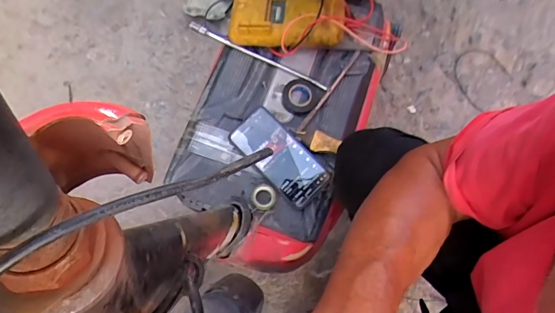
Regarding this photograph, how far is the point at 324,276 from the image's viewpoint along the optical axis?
93.1 cm

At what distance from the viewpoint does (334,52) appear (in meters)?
0.675

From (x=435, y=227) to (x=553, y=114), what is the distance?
0.132 meters

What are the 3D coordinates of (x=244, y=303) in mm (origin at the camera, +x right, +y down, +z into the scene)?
(-54, 245, 640)

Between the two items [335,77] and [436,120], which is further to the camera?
[436,120]

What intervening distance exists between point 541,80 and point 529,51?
0.313 feet

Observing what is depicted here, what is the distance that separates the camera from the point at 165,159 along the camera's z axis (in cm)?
100.7

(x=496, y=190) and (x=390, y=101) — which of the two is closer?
(x=496, y=190)

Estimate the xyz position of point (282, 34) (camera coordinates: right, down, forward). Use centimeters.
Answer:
(0.9, -20.3, 64.3)

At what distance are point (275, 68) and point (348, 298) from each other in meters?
0.480

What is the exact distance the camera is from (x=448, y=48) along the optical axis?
3.659 ft

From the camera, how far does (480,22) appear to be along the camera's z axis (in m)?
1.075

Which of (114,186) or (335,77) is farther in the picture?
(114,186)

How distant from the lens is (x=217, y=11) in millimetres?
1092

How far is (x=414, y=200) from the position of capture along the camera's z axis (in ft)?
1.142

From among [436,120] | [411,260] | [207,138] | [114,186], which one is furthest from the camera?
[436,120]

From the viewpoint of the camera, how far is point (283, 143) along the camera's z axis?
1.996ft

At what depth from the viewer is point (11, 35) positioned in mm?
1103

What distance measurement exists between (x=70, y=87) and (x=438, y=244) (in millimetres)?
1029

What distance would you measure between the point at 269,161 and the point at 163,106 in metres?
0.552

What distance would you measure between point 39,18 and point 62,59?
0.519 feet

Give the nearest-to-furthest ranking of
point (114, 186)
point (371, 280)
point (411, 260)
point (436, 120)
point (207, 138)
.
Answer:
point (371, 280) → point (411, 260) → point (207, 138) → point (114, 186) → point (436, 120)

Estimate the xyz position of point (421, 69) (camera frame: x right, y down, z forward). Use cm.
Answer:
(40.7, -24.6, 108.8)
